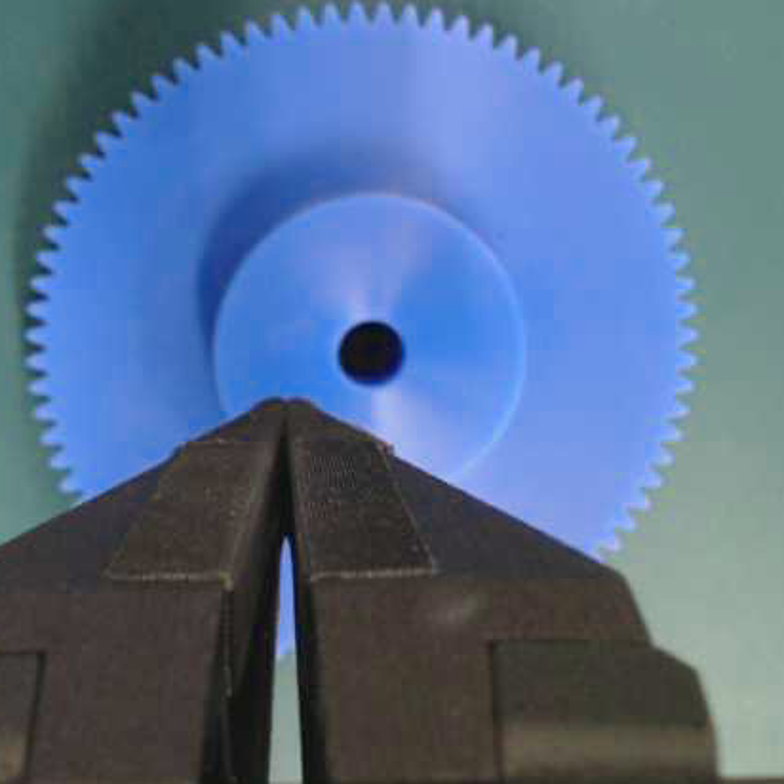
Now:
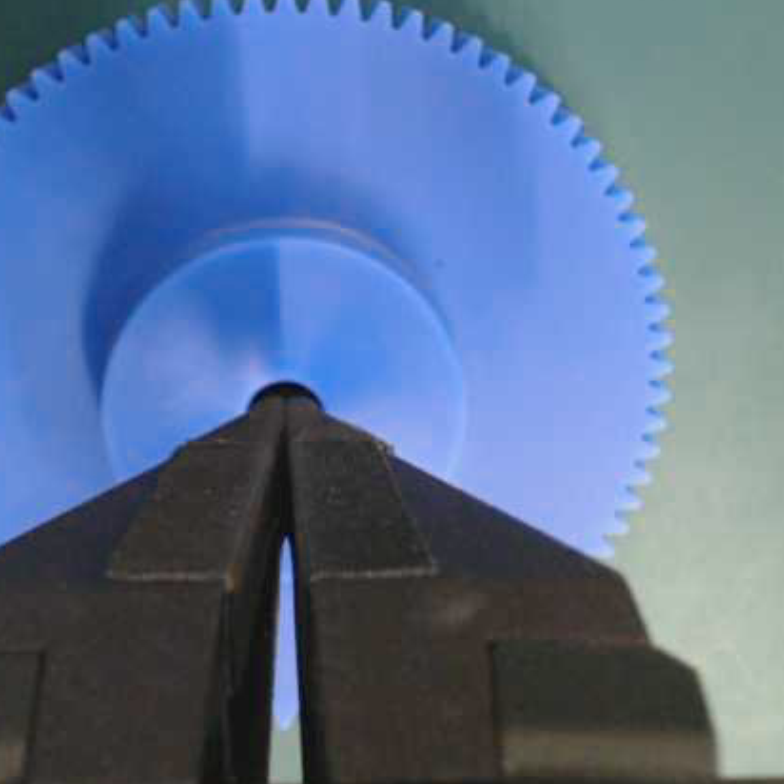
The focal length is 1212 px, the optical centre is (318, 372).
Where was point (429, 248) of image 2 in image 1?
[492, 223]
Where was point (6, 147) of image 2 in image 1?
[147, 126]
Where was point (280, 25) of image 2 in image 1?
[374, 35]
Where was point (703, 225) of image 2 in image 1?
[716, 225]
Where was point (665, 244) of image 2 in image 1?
[685, 240]
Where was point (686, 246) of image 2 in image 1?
[703, 243]
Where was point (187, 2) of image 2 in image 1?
[303, 11]
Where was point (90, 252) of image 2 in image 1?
[209, 216]
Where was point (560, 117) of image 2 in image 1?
[602, 115]
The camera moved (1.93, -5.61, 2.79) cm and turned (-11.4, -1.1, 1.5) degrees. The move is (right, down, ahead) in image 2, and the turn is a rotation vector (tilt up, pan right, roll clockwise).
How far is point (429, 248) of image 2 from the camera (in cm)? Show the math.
Match in image 1: (492, 223)
Lens distortion: small
Without the rotation = (492, 223) rotated by (11.4, 1.1, -1.5) degrees = (517, -37)
Disparity in y = -37 − 248 = -285 px
Pixels from centre = -37 − 372 = -409 px
Depth = (focal length × move down − pixels from centre × move ahead) ÷ disparity = (1212 × (-5.61) − (-409) × 2.79) ÷ (-285) = (-6799.32 − (-1141.11)) ÷ (-285) = -5658.21 ÷ (-285) = 19.9 cm
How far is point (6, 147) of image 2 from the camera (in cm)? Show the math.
Match in image 1: (147, 126)
Lens distortion: small
Without the rotation = (147, 126) rotated by (11.4, 1.1, -1.5) degrees = (151, -134)
Disparity in y = -134 − 147 = -281 px
Pixels from centre = -134 − 372 = -506 px
Depth = (focal length × move down − pixels from centre × move ahead) ÷ disparity = (1212 × (-5.61) − (-506) × 2.79) ÷ (-281) = (-6799.32 − (-1411.74)) ÷ (-281) = -5387.58 ÷ (-281) = 19.2 cm
